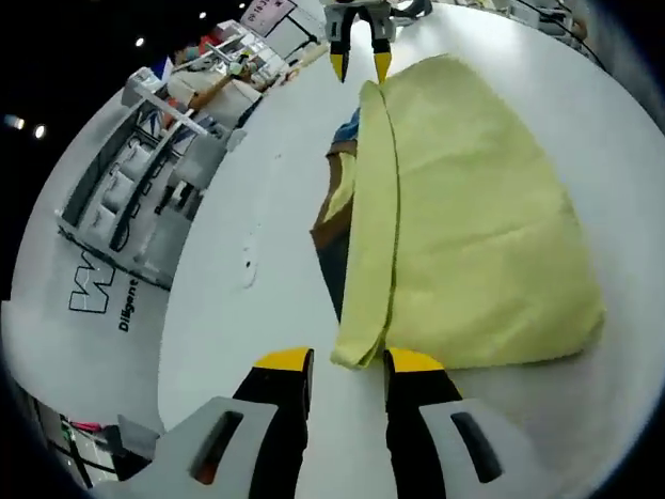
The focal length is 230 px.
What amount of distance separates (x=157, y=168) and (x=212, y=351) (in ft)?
9.20

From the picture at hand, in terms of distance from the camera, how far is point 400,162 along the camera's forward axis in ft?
0.64

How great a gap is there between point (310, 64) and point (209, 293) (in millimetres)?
1084

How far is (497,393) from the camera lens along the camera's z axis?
0.08m

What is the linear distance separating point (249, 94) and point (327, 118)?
1.20 m

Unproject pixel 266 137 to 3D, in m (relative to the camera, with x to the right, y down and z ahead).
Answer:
(-0.185, -0.309, 0.555)

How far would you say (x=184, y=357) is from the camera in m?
0.37

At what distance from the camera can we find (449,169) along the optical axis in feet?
0.51

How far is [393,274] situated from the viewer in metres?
0.15

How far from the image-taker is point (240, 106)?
1.13 metres

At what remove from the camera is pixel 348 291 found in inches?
6.61

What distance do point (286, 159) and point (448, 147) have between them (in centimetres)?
28.8

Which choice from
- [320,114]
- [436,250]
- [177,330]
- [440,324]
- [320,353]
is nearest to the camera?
[440,324]

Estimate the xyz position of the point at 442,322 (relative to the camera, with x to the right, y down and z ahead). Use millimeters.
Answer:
(65, 43, 118)

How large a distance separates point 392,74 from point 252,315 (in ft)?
1.40

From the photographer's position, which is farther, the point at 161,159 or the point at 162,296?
the point at 161,159

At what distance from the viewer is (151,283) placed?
5.754 feet

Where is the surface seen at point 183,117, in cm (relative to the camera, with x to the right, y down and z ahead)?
(-154.2, -134.6, 164.6)

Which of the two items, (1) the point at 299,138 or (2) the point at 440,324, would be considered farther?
(1) the point at 299,138

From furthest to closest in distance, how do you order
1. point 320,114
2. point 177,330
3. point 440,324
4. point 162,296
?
1. point 162,296
2. point 177,330
3. point 320,114
4. point 440,324

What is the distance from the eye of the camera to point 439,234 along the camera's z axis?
14.3 centimetres

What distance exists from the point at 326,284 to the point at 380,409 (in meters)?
0.11

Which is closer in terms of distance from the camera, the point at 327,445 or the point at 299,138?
the point at 327,445
